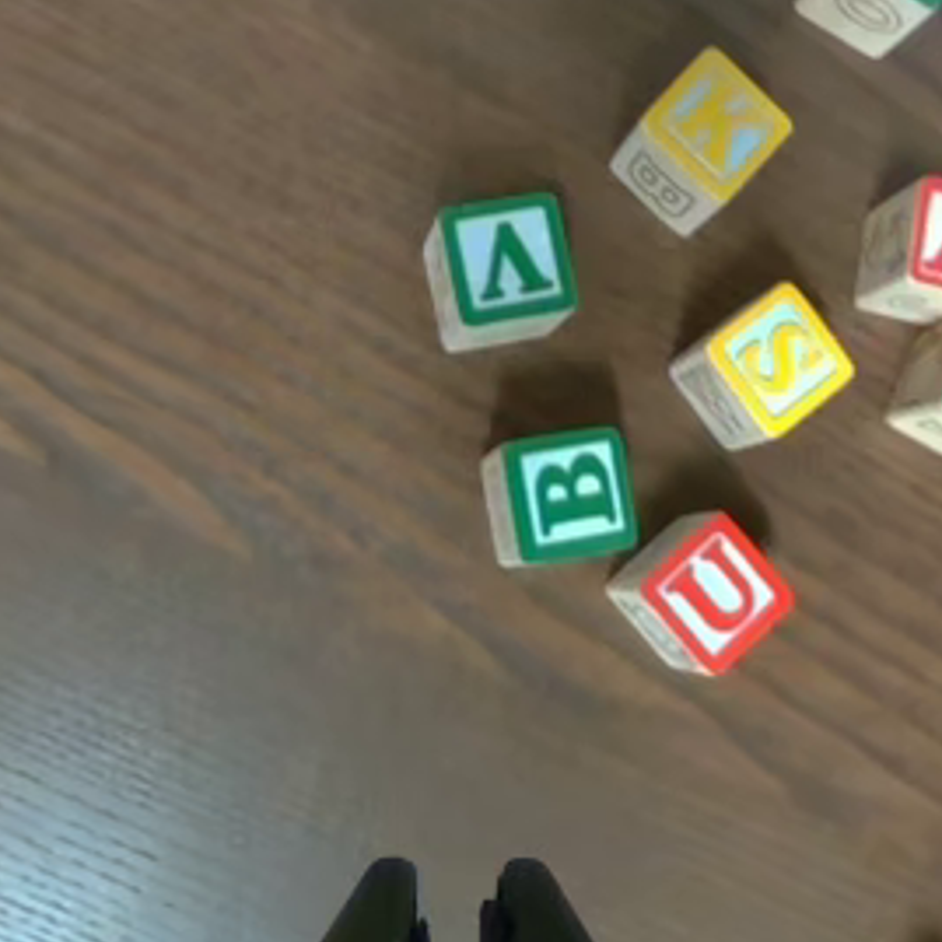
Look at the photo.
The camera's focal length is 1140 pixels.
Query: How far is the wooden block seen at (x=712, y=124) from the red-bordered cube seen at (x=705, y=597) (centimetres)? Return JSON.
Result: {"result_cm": 12.0}
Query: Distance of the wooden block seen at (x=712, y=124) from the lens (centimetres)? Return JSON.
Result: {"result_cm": 28.9}
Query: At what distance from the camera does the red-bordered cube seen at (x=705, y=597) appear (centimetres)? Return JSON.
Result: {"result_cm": 28.2}
